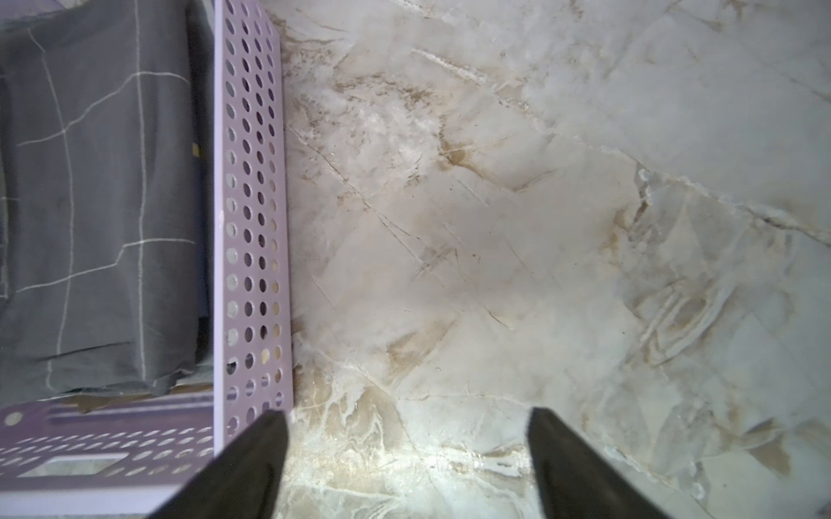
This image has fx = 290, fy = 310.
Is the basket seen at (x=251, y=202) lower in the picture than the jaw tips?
nope
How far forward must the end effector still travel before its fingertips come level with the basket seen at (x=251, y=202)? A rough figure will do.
roughly 12 centimetres
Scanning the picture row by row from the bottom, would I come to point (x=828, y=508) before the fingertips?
yep
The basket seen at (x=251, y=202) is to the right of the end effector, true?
nope
